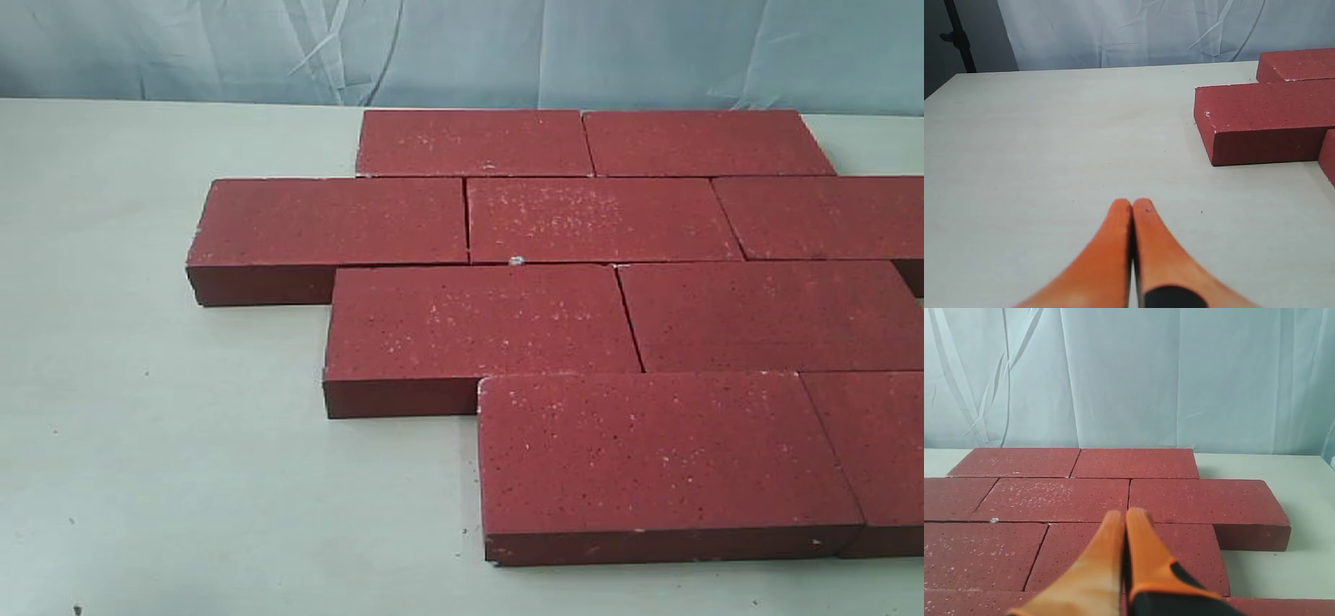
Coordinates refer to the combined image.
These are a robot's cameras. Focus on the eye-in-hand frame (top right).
**Hey, is the brick seen at <1270, 122> within 20 centimetres of your fingertips right now? Reply YES or NO.**
NO

